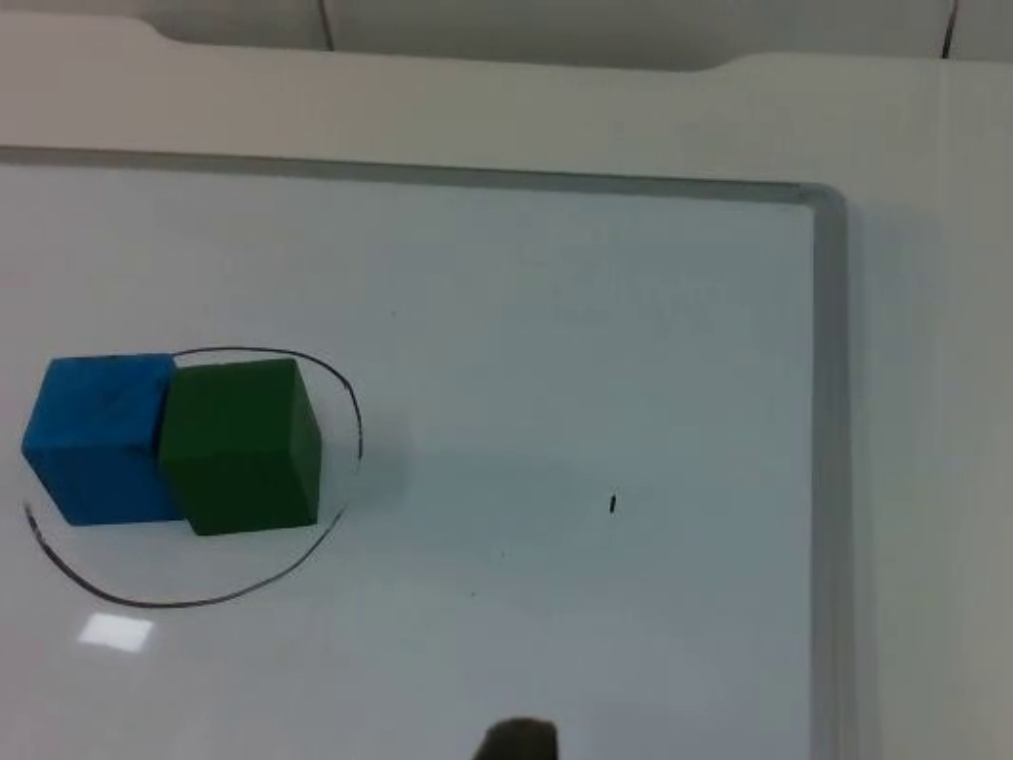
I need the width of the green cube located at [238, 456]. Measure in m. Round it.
0.07 m, roughly.
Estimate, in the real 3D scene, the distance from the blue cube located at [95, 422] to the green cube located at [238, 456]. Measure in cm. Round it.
Just about 6 cm.
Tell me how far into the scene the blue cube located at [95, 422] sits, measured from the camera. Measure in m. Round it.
0.45 m from the camera.
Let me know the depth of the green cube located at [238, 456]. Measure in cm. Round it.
Looks like 44 cm.
